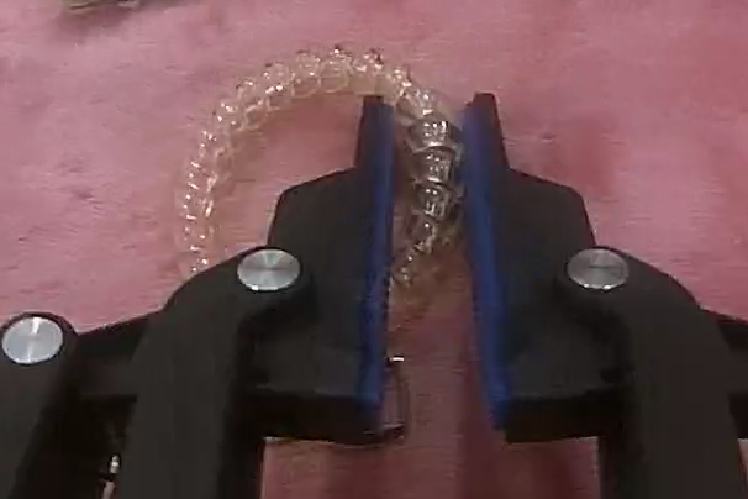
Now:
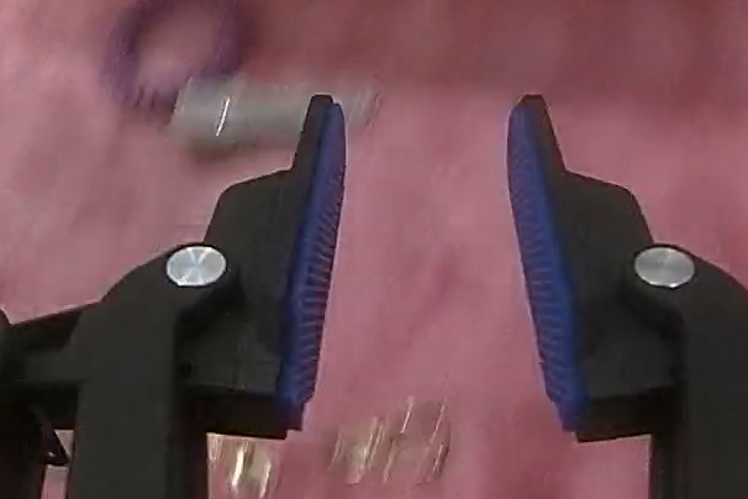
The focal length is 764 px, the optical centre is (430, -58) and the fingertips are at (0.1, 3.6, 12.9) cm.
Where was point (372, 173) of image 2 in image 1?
[291, 26]
